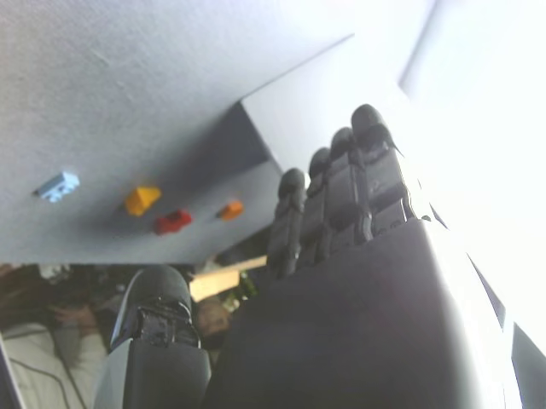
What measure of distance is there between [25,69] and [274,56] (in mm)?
186

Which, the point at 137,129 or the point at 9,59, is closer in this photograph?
the point at 9,59

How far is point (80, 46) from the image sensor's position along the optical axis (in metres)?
0.169

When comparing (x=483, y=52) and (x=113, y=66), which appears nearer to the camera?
(x=113, y=66)

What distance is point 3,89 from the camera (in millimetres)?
167

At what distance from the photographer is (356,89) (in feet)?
0.925

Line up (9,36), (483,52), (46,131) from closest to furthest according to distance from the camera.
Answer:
1. (9,36)
2. (46,131)
3. (483,52)

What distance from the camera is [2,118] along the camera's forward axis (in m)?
0.182

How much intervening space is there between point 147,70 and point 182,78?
0.031 metres

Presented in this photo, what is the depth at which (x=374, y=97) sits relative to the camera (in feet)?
0.914

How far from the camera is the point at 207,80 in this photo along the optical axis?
248 mm

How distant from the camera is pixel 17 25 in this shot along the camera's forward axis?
0.143 metres

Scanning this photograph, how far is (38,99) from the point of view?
7.26 inches

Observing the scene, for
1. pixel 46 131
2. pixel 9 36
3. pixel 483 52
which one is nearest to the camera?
pixel 9 36

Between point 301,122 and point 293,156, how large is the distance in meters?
0.037

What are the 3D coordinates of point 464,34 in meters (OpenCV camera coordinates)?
(0.203, -0.216, 0.325)

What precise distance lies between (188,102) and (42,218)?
0.686 ft

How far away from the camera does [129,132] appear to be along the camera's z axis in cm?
25.5

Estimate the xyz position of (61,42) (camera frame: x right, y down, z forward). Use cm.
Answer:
(-13.6, -10.4, 16.2)

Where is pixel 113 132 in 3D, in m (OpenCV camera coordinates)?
(-0.157, -0.075, 0.246)

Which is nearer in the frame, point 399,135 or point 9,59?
point 9,59

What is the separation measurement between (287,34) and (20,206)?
30.0 centimetres

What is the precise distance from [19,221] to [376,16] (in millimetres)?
429
